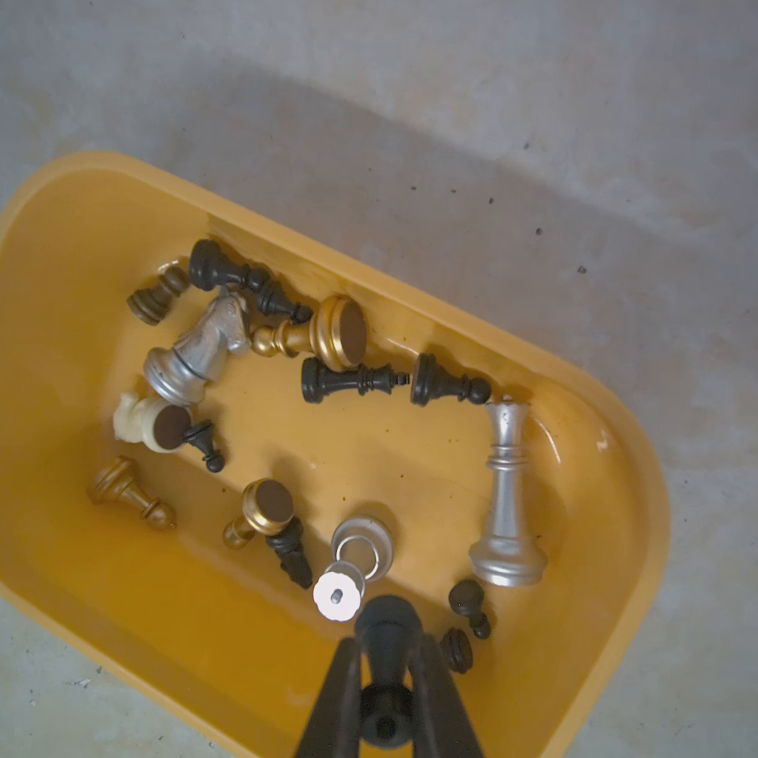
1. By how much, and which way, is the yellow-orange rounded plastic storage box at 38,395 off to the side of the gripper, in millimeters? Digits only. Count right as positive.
-153
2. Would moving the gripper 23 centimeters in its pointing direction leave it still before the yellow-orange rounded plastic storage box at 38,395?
no
